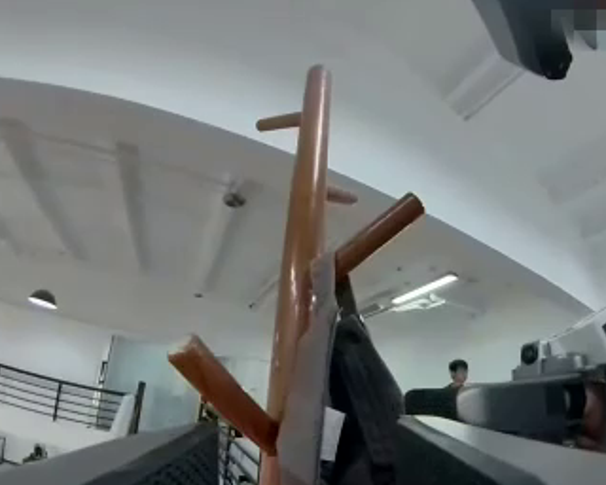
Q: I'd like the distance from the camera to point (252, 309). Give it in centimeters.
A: It's 648.0 cm away.
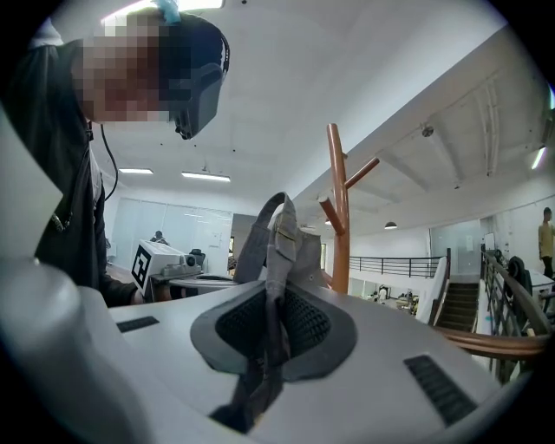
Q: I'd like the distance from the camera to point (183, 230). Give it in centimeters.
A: It's 334.0 cm away.
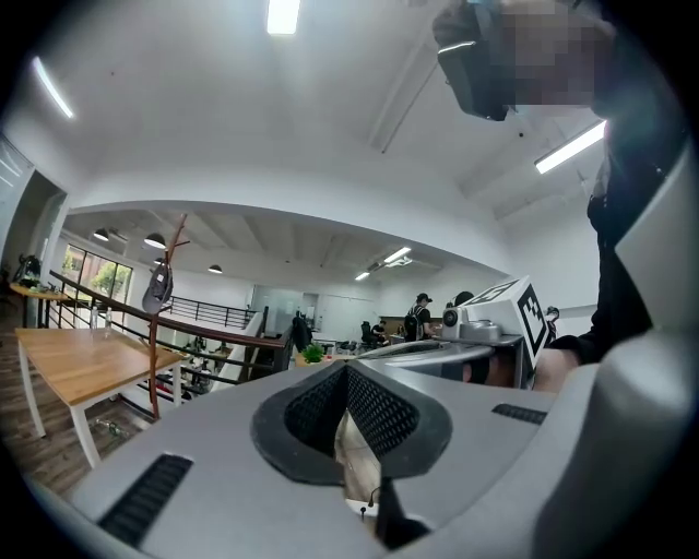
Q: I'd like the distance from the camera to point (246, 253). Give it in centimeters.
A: It's 593.3 cm away.
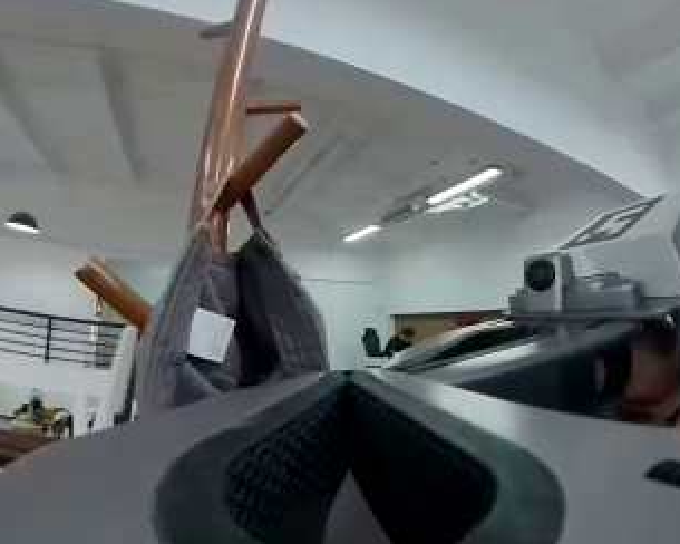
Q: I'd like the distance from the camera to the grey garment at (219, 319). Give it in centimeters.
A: It's 21.9 cm away.
